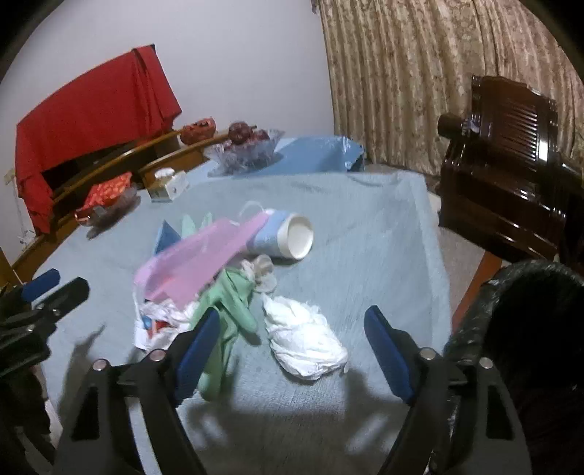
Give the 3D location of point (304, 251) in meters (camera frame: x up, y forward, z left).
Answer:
(-0.003, 0.262, -0.014)

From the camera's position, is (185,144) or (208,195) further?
(185,144)

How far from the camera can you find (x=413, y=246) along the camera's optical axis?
0.217 metres

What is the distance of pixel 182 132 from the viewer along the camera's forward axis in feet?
3.872

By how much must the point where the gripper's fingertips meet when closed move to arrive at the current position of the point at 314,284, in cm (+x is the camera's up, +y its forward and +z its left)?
(0.0, 9.9, -2.1)

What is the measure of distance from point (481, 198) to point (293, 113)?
1.819 m

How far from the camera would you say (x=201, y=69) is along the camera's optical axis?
1233 mm

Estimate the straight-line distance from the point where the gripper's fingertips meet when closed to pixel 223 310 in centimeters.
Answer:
8.0

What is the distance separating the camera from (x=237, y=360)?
0.557ft

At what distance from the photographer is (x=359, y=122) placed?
2.000m

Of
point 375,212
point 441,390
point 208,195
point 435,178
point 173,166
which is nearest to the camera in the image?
point 441,390

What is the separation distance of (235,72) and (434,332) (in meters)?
2.088

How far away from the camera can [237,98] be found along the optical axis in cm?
154.3

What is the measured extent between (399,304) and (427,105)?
2.029 meters

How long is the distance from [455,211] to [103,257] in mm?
1424

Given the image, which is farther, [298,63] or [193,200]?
[298,63]

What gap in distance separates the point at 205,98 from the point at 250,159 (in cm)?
134.6

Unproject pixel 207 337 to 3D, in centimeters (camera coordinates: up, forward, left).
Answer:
(-4.2, 9.5, 4.0)

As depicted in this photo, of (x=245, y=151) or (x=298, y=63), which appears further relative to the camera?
(x=298, y=63)

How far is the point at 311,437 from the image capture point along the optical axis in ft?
0.362

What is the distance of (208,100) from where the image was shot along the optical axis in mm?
1410

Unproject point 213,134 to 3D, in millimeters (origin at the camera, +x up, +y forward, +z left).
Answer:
(751, 1268, 513)

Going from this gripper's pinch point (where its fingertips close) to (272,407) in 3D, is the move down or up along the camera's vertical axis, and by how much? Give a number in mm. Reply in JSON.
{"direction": "down", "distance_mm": 78}

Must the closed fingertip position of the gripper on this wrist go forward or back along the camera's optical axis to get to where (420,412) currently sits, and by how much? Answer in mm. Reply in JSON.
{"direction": "back", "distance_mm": 85}

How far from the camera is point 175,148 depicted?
1.270 metres

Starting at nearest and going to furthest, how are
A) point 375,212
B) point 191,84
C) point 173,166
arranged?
1. point 375,212
2. point 173,166
3. point 191,84

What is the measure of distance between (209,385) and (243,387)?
0.030m
